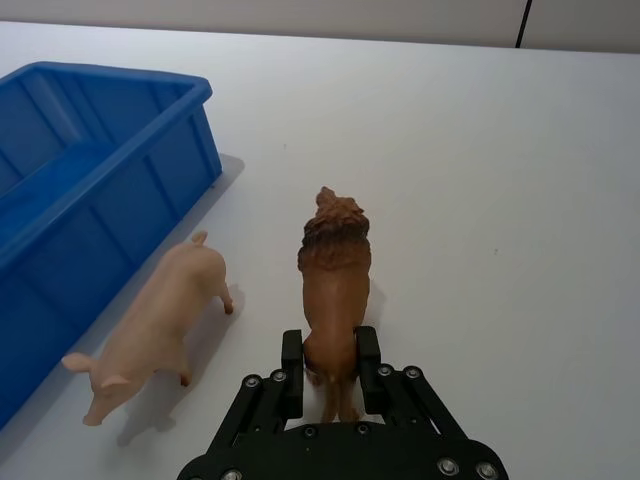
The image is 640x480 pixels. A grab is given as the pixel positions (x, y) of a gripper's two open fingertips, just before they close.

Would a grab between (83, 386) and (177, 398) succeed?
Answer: Yes

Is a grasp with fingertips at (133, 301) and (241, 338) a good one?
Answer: Yes

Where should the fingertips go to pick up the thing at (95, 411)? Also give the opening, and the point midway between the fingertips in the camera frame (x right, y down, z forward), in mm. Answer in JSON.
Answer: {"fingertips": [[91, 352], [181, 426]], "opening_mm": 66, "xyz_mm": [-85, 67, 180]}

